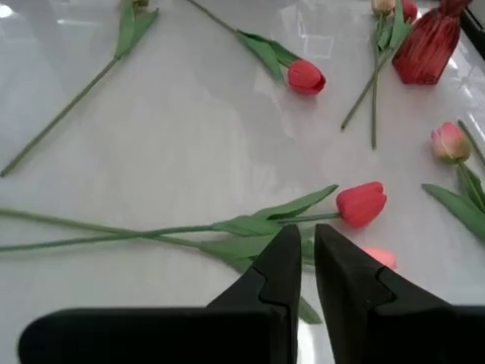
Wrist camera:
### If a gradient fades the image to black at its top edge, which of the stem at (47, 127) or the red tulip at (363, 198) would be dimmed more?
the stem

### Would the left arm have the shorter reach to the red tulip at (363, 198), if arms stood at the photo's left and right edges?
no

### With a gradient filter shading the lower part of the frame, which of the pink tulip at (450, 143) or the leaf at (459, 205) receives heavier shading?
the leaf

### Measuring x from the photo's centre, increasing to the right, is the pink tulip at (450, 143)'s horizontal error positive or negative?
positive

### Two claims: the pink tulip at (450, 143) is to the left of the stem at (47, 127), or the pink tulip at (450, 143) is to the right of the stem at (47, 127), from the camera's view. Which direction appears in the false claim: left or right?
left

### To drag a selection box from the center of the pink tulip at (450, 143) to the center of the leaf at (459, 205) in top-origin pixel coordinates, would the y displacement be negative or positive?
positive

